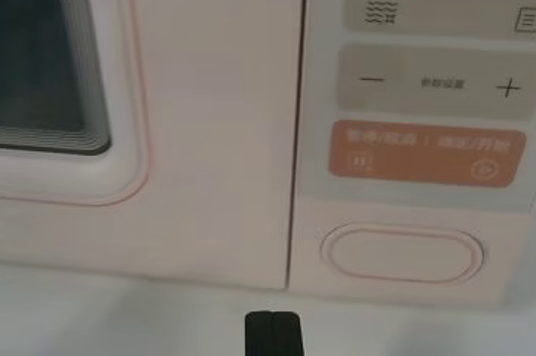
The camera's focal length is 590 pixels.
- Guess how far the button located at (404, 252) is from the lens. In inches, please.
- 8.3 in.
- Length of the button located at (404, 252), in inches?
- 2.3 in.
